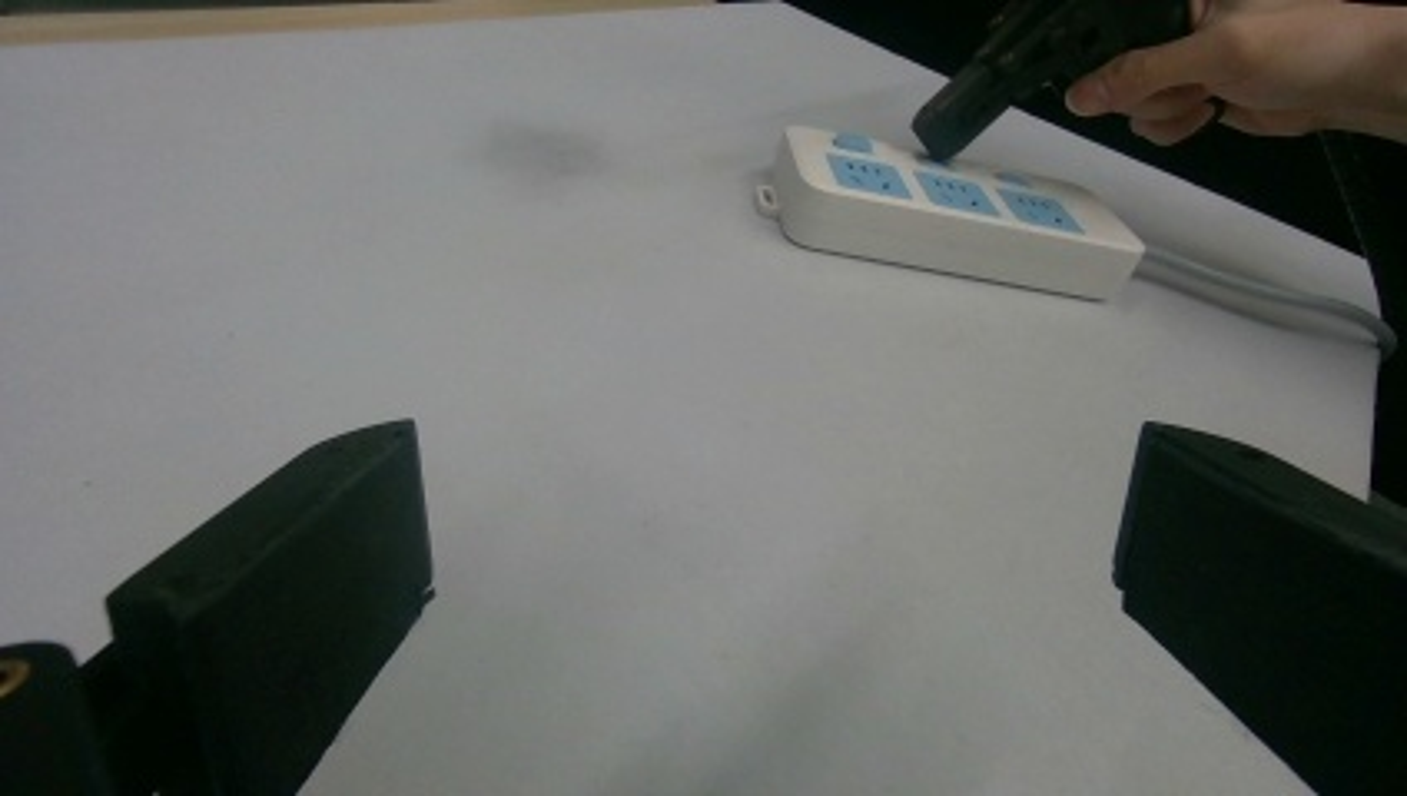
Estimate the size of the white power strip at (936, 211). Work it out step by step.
Actual span ≈ 16.6 cm
Edge pixels: (774, 179), (1138, 252)
Span in the image = √((1138 − 774)² + (252 − 179)²) = 371 px
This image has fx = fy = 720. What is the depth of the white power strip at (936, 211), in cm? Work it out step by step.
Depth = focal length × actual span ÷ span in the image = 720 × 16.6 ÷ 371 = 32.2 cm
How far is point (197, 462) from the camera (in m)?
0.175
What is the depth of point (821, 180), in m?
0.302
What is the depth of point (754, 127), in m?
0.404
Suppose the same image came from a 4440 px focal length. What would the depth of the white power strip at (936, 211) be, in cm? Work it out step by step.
Depth = focal length × actual span ÷ span in the image = 4440 × 16.6 ÷ 371 = 198.7 cm
